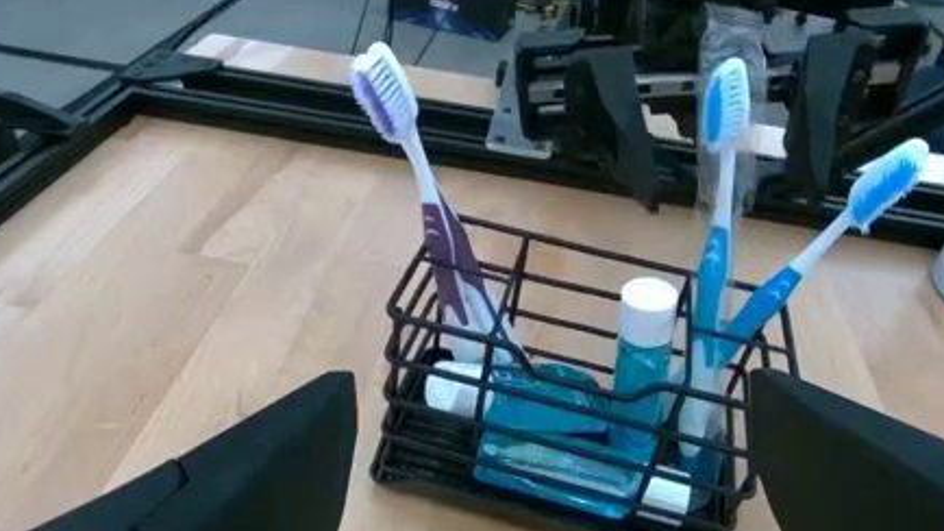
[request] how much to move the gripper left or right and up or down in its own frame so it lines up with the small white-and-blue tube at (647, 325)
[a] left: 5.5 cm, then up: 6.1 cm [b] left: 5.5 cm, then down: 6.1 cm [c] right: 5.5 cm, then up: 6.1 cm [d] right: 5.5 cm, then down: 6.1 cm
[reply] d
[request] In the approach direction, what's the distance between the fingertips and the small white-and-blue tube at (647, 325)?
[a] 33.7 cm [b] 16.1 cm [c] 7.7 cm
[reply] b
